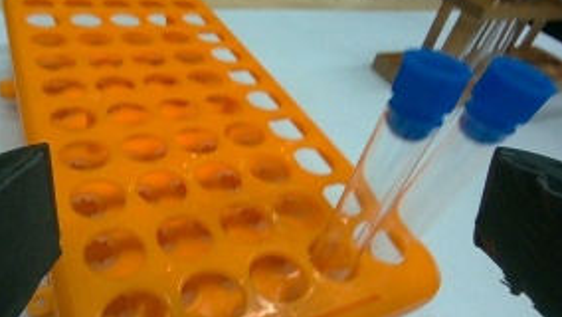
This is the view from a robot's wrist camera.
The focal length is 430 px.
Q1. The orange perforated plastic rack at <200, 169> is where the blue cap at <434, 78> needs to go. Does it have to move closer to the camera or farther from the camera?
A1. Farther.

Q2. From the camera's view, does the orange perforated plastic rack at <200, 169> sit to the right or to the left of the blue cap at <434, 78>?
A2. Left.

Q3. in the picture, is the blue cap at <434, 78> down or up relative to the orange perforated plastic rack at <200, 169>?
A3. Up.

